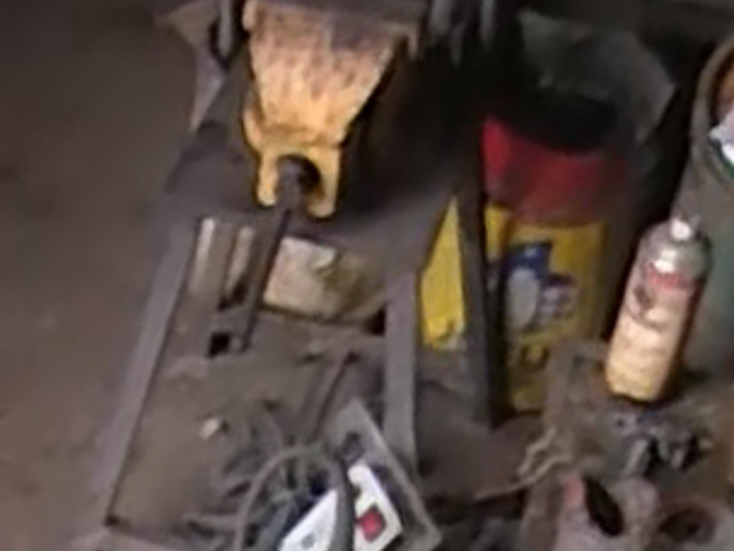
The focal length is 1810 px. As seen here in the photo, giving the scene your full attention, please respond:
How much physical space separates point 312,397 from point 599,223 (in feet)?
1.18

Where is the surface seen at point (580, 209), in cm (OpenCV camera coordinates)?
(21.8, -6.8, 188.8)

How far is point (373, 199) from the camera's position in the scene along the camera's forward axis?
1.52m

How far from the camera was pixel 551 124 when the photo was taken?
211.0 centimetres

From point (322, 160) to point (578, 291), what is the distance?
56.6 centimetres

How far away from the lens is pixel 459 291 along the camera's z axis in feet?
6.36

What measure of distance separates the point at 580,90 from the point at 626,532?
738mm

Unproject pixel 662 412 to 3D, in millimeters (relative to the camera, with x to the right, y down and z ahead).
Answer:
(262, 122, 1641)

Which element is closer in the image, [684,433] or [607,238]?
[684,433]

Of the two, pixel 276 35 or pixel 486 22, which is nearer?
pixel 276 35

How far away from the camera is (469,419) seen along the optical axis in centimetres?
200.4

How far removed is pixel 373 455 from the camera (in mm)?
1596

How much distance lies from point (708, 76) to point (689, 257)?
383 millimetres

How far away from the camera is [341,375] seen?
1964 millimetres

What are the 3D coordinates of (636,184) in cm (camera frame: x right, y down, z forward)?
(27.4, -9.3, 188.5)

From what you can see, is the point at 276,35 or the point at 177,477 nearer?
the point at 276,35

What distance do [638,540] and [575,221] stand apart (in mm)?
513

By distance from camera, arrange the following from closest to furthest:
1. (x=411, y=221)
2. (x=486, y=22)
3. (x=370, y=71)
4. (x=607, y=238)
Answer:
(x=370, y=71) < (x=411, y=221) < (x=607, y=238) < (x=486, y=22)

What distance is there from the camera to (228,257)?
6.350ft

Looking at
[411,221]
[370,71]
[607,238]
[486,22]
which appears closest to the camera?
[370,71]

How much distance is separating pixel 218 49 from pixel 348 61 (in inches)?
24.71

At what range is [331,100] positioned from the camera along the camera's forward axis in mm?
1423

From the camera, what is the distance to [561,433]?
63.64 inches
